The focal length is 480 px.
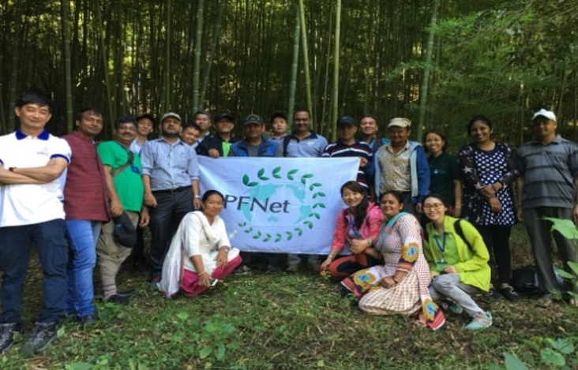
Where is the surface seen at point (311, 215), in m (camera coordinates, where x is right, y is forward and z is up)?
(0.20, 4.25, -0.27)

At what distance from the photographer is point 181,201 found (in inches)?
155

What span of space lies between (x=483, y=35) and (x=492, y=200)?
4.10ft

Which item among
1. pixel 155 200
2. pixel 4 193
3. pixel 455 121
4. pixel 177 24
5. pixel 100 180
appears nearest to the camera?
pixel 4 193

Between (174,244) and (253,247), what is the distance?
857 millimetres

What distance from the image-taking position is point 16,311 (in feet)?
9.51

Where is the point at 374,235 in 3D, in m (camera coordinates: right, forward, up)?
(0.67, 3.75, -0.40)

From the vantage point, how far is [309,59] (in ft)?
26.2

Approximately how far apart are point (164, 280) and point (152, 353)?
90 centimetres

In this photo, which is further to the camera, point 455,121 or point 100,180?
point 455,121

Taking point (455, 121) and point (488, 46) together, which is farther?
point (455, 121)

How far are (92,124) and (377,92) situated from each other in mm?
5809

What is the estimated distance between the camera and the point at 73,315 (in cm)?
317

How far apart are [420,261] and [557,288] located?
1207 mm

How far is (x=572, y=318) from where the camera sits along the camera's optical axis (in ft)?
11.0

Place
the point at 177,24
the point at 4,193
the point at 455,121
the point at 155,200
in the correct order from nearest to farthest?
the point at 4,193, the point at 155,200, the point at 455,121, the point at 177,24

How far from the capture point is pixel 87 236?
314cm

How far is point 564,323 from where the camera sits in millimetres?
3293

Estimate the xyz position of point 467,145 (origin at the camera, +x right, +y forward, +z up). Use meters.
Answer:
(1.46, 3.89, 0.32)

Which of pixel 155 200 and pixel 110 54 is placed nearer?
pixel 155 200

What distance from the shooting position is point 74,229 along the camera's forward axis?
3096 mm

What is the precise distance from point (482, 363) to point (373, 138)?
2173 mm

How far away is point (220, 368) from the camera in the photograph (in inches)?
104
